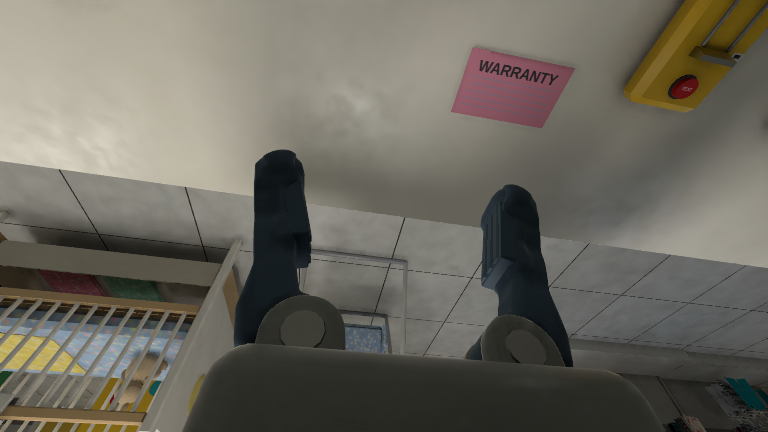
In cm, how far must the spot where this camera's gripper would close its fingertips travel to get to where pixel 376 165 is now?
33.1

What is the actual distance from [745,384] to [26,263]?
5204 millimetres

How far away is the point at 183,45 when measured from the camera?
1.119ft

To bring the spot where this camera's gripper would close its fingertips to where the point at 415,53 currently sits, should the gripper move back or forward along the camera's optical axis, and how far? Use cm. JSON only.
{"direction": "forward", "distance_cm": 22.5}

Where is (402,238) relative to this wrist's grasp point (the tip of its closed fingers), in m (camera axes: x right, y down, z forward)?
(0.102, 0.142, 1.655)

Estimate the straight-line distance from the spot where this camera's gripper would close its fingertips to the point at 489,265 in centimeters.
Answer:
4.6

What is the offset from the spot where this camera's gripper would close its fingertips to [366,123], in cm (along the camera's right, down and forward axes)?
(-2.9, -11.2, 28.1)

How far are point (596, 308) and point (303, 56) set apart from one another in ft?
8.919

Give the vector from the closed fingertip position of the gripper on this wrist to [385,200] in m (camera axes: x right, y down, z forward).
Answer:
(-0.003, -0.014, 0.368)

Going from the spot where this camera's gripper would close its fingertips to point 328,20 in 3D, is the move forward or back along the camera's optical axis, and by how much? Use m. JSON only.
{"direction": "forward", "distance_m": 0.204}

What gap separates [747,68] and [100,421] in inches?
72.06

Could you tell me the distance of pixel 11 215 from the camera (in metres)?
1.643

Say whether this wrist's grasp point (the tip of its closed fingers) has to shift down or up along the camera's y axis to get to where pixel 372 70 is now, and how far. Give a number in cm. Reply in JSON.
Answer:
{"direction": "up", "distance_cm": 16.1}

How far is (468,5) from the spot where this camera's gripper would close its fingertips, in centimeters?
29.8

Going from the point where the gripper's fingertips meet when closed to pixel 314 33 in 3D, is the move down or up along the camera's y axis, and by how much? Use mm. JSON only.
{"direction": "up", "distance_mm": 190}

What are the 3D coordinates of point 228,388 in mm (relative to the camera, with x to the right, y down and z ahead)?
(-21, 23, 41)

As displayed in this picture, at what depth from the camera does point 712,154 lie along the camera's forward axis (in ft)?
1.435

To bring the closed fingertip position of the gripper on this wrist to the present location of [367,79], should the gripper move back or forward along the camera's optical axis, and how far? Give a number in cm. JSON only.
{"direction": "forward", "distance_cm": 24.4}

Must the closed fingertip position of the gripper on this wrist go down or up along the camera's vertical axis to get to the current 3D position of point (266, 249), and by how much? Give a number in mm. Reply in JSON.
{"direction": "down", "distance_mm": 19}

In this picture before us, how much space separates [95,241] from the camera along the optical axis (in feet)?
5.840
